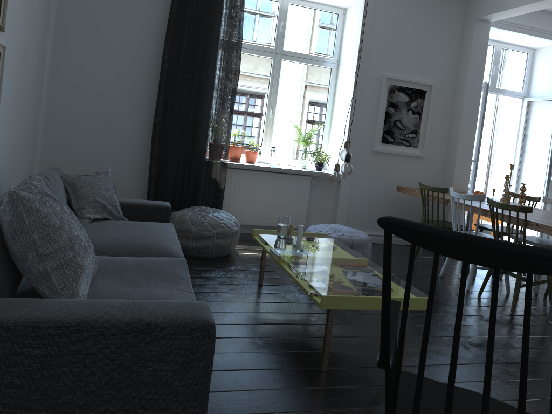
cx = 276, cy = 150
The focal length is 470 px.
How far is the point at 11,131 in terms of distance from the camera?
3.33 meters

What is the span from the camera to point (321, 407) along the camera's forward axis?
2018 mm

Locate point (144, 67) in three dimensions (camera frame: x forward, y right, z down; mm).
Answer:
(4725, -1312, -829)

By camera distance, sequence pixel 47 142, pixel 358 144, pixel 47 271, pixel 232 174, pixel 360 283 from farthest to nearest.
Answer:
pixel 360 283, pixel 358 144, pixel 232 174, pixel 47 142, pixel 47 271

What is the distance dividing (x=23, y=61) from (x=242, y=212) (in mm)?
2591

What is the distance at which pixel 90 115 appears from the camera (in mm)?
4614

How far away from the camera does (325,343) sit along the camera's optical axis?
7.63ft

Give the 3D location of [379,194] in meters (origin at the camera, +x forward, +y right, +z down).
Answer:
(5.56, 1.22, 0.51)

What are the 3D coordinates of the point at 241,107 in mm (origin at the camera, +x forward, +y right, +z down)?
(5522, -404, -499)

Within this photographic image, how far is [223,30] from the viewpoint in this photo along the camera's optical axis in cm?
478

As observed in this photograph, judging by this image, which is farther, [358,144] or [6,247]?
[358,144]

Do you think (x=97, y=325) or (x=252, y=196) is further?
(x=252, y=196)

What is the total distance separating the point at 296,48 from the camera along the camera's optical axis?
5662 mm

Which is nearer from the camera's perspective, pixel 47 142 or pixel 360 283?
pixel 47 142

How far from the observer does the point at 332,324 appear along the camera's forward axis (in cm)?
233

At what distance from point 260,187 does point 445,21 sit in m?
2.96

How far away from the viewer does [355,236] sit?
4.00 metres

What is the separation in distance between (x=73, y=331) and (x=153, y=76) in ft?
11.8

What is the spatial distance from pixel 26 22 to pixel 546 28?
592 centimetres

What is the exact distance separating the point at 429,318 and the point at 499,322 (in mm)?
2917

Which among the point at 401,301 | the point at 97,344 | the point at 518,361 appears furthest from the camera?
the point at 518,361

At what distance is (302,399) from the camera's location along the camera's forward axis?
2060mm

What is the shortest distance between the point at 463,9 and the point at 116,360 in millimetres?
5568
